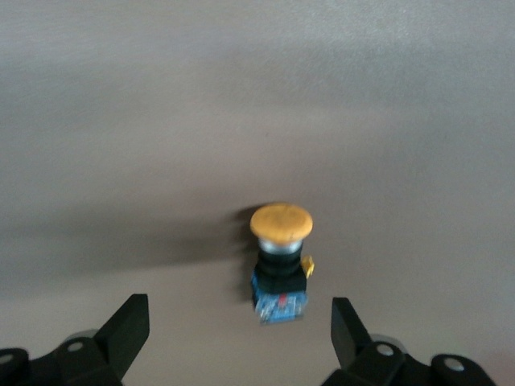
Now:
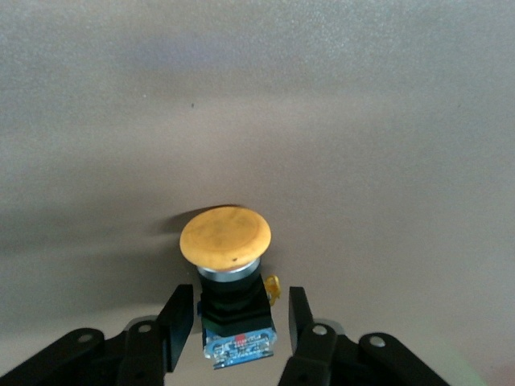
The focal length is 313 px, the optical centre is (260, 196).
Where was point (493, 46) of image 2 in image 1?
[468, 97]
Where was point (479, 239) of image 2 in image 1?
[465, 236]
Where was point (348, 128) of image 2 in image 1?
[368, 150]
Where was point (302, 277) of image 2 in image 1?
[329, 259]
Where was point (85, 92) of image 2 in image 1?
[201, 125]
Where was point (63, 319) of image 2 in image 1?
[158, 283]
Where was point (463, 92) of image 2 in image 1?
[448, 127]
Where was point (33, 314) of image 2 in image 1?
[139, 277]
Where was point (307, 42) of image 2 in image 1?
[343, 94]
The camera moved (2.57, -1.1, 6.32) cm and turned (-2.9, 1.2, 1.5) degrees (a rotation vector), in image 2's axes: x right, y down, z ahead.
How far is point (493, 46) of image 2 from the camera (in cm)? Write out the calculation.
Match in image 1: (468, 97)
Lens distortion: small
Without the rotation = (468, 97) rotated by (2.9, -1.2, -1.5) degrees = (459, 75)
Disparity in x = 459 − 493 = -34 px
Pixels from centre = 459 − 260 = 199 px
Depth = (focal length × move right − pixels from centre × move ahead) / disparity = (313 × 2.57 − 199 × 6.32) / (-34) = (804.41 − 1257.68) / (-34) = -453.27 / (-34) = 13.3 cm
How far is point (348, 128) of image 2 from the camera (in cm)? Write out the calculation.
Match in image 1: (368, 150)
Lens distortion: small
Without the rotation = (368, 150) rotated by (2.9, -1.2, -1.5) degrees = (360, 131)
Disparity in x = 360 − 348 = 12 px
Pixels from centre = 360 − 260 = 100 px
Depth = (focal length × move right − pixels from centre × move ahead) / disparity = (313 × 2.57 − 100 × 6.32) / 12 = (804.41 − 632) / 12 = 172.41 / 12 = 14.4 cm
